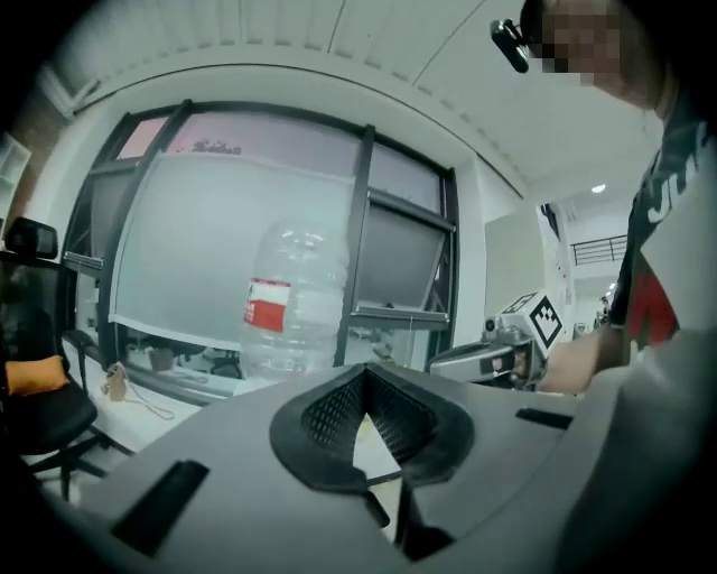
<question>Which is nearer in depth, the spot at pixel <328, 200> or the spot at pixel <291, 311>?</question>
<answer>The spot at pixel <291, 311>.</answer>
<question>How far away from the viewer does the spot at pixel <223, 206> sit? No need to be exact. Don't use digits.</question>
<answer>Eighty-two centimetres.</answer>
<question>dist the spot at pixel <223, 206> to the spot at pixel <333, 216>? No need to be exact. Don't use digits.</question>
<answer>Seventy-one centimetres.</answer>
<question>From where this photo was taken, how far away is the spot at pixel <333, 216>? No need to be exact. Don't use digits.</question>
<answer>One hundred six centimetres.</answer>
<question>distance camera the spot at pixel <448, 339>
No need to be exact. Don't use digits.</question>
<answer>One hundred twenty-five centimetres.</answer>
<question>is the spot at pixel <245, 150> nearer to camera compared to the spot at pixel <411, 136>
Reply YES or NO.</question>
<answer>YES.</answer>
